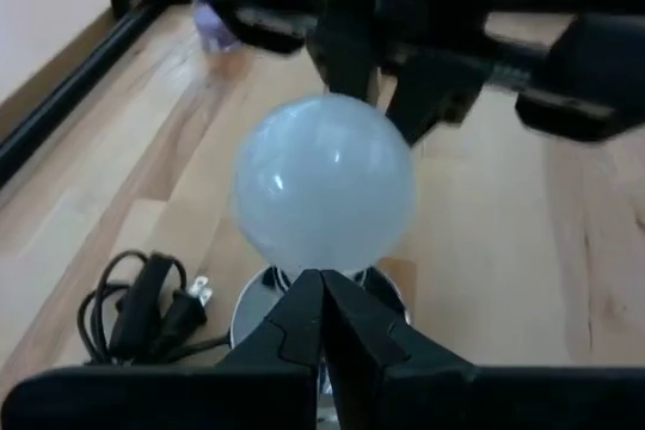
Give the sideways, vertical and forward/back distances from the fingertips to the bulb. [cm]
Right 0.1 cm, then up 2.0 cm, then forward 1.8 cm.
